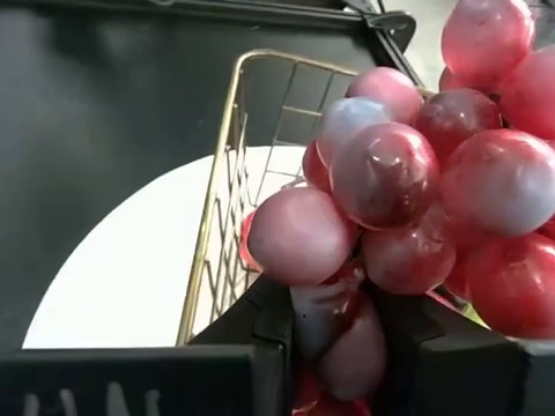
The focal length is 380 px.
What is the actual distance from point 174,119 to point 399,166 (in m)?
0.308

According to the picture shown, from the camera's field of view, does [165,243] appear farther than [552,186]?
Yes

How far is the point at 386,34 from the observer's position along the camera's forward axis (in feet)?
1.616

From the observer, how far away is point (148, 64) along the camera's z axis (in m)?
0.382

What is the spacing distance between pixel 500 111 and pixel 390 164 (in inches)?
1.38

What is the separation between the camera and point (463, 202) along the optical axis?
7.2cm

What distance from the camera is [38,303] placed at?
0.237 meters

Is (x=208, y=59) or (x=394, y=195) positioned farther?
(x=208, y=59)

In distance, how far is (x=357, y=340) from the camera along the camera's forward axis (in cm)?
7.6

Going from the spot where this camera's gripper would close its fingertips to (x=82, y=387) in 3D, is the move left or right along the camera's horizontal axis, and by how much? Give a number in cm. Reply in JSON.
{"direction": "left", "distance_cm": 3.4}

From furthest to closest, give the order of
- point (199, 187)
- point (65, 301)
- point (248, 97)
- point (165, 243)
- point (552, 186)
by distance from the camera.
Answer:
point (248, 97), point (199, 187), point (165, 243), point (65, 301), point (552, 186)

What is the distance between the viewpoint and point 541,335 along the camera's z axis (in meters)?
0.071

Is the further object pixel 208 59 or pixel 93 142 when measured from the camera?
pixel 208 59

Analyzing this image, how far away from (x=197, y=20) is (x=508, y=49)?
43.0 centimetres

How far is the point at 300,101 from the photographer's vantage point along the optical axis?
15.84 inches

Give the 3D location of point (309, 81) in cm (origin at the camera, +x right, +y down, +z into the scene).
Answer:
(3.6, -14.4, 42.6)

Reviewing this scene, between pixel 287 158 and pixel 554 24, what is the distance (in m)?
3.193

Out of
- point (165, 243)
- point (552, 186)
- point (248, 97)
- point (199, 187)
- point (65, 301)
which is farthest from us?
point (248, 97)

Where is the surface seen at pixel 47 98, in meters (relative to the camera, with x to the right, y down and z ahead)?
(-0.196, -0.093, 0.329)

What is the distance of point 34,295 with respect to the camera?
0.785 ft

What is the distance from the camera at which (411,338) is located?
0.196 feet

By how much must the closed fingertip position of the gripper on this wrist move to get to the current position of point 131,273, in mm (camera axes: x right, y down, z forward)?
(-113, 26, 148)

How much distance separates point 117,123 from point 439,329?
1.079 ft

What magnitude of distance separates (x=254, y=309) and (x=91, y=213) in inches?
9.64

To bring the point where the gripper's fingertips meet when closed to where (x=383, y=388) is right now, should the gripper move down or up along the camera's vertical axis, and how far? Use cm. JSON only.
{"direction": "down", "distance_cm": 1.8}

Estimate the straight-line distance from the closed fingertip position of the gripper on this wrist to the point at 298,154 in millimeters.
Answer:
256

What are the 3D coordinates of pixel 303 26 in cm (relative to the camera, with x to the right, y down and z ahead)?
(3.4, -23.6, 48.6)
